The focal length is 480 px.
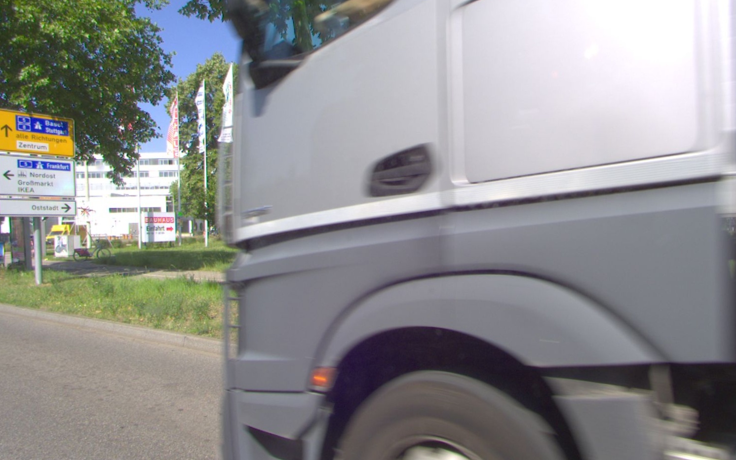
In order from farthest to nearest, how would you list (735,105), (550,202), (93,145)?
(93,145), (550,202), (735,105)

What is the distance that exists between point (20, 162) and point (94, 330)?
8.92m

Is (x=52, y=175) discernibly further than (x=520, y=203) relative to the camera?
Yes

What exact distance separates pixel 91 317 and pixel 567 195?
9.46 meters

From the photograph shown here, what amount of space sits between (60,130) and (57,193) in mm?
1845

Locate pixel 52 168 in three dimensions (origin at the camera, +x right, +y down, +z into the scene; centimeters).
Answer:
(-945, -178, 1530)

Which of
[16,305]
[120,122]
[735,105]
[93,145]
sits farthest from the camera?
[93,145]

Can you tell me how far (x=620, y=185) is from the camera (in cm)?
139

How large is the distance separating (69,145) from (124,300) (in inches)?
317

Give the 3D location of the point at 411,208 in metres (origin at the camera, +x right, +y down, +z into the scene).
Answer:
(0.17, -0.08, 1.82)

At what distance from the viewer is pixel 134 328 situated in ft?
26.2

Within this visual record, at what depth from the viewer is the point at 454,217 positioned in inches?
65.7

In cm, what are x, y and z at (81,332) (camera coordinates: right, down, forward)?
(-474, 165, 837)

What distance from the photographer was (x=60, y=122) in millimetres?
15464

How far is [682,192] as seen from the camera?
127cm

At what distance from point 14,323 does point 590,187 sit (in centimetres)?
1093

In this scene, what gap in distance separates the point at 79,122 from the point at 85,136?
3758mm

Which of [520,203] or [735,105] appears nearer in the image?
[735,105]

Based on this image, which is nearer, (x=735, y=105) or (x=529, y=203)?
(x=735, y=105)

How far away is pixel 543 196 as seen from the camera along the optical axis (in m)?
1.52

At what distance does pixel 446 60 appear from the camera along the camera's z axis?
152 centimetres

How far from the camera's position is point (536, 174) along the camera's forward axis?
1.58m

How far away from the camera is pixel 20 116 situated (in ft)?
48.4
